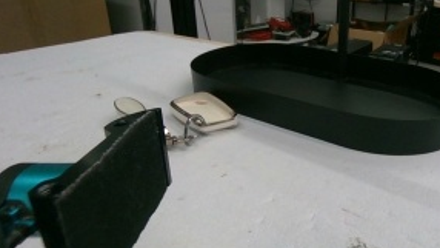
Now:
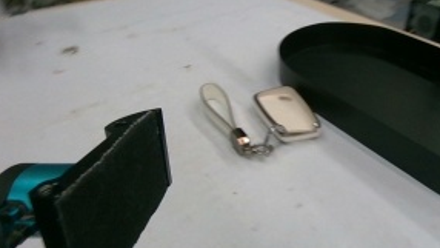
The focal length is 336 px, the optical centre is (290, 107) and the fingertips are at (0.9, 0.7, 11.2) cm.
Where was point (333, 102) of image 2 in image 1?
[249, 96]
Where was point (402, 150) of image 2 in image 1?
[312, 118]
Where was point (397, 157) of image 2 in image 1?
[310, 129]
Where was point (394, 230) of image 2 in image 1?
[313, 177]
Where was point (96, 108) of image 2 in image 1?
out of view
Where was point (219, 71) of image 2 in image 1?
[133, 94]
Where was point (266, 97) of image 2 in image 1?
[183, 103]
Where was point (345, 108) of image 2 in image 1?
[261, 100]
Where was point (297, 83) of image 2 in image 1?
[213, 87]
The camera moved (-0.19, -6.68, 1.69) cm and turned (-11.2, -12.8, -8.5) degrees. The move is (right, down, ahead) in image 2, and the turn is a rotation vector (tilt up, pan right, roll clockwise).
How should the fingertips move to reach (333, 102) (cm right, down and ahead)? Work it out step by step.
Same point in image 1: (249, 96)
Lens distortion: small
Without the rotation = (249, 96) rotated by (11.2, 12.8, 8.5) degrees = (331, 29)
Disparity in y = 29 - 102 = -73 px
Pixels from centre = 29 - 107 = -78 px
Depth = (focal length * move down - pixels from centre * move ahead) / disparity = (336 * (-6.68) - (-78) * 1.69) / (-73) = (-2244.48 - (-131.82)) / (-73) = -2112.66 / (-73) = 28.9 cm
Right of the camera = (x - centre x) * depth / focal length = (333 - 290) * 28.9 / 336 = 3.7 cm
Down from the camera = (y - centre y) * depth / focal length = (102 - 107) * 28.9 / 336 = -0.4 cm
Offset = (right, down, depth) - fingertips = (3.7, -0.4, 28.9) - (0.9, 0.7, 11.2) = (2.8, -1.1, 17.7) cm
Between the fingers? no
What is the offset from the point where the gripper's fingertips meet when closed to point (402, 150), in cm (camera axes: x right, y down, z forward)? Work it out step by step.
Same point in image 1: (312, 118)
Lens distortion: small
Without the rotation = (312, 118) rotated by (11.2, 12.8, 8.5) degrees = (394, 60)
Disparity in y = 60 - 150 = -90 px
Pixels from centre = 60 - 107 = -47 px
Depth = (focal length * move down - pixels from centre * move ahead) / disparity = (336 * (-6.68) - (-47) * 1.69) / (-90) = (-2244.48 - (-79.43)) / (-90) = -2165.05 / (-90) = 24.1 cm
Right of the camera = (x - centre x) * depth / focal length = (402 - 290) * 24.1 / 336 = 8.0 cm
Down from the camera = (y - centre y) * depth / focal length = (150 - 107) * 24.1 / 336 = 3.1 cm
Offset = (right, down, depth) - fingertips = (8.0, 3.1, 24.1) - (0.9, 0.7, 11.2) = (7.1, 2.4, 12.9) cm
Between the fingers? no
